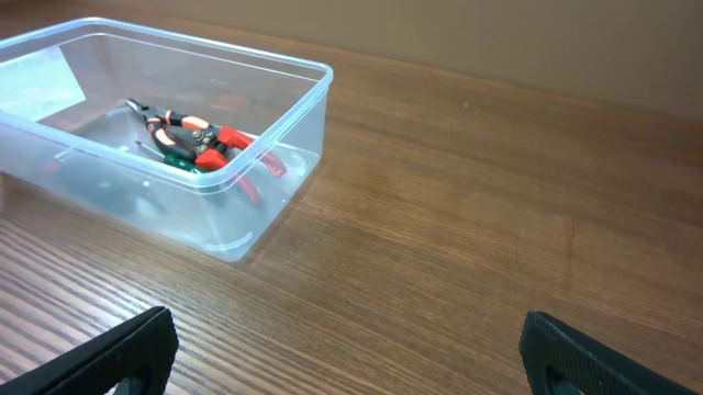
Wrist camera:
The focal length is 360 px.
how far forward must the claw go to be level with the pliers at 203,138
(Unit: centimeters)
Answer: 29.4 cm
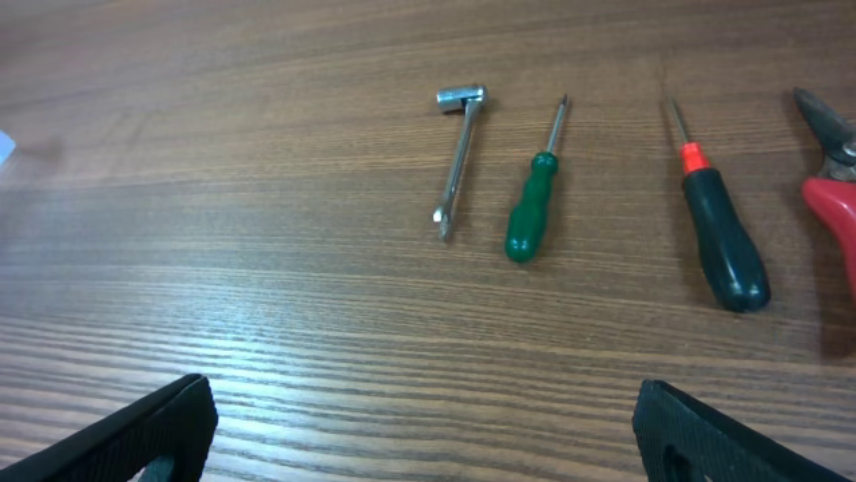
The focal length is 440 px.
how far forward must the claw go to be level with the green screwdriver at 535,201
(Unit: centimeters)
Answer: 14.8 cm
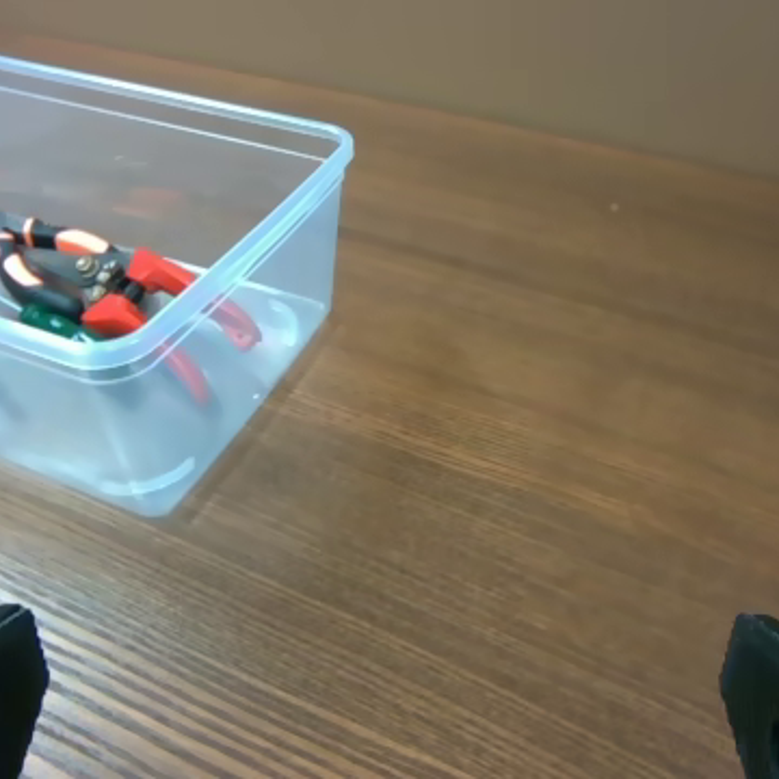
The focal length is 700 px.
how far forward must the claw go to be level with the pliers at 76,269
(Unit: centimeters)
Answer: 29.7 cm
